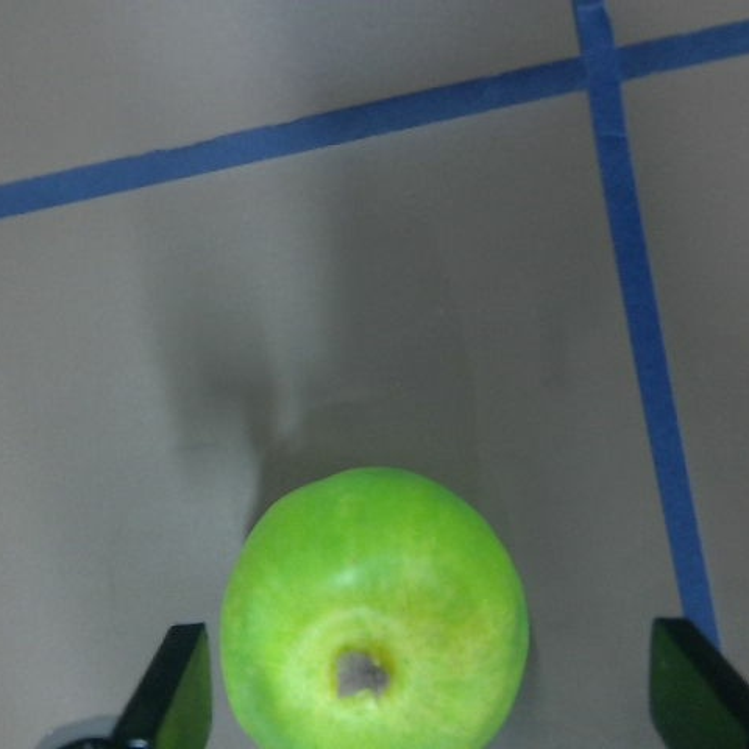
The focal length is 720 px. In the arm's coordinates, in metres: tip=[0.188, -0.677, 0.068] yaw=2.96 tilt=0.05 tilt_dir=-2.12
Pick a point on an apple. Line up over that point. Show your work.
Apple: pixel (373, 624)
Spot straight below the gripper: (424, 633)
Gap right in the image ≈ -0.012 m
Gap up in the image ≈ 0.002 m
Image right, in the arm's axes = (cos(yaw), sin(yaw)) = (cos(2.96), sin(2.96)) = (-0.984, 0.181)
Image up, in the arm's axes = (-sin(yaw), cos(yaw)) = (-0.181, -0.984)
Move = gap right × image right + gap up × image up = -0.012 × (-0.984, 0.181) + 0.002 × (-0.181, -0.984) = (0.011, -0.004) m
New position = tip + move = (0.188, -0.677) + (0.011, -0.004) = (0.199, -0.681) m
Length of the move = √(0.011² + (-0.004)²) = 0.012 m
Lined up already (within 0.02 m)? 0.012 < 0.02, so yes
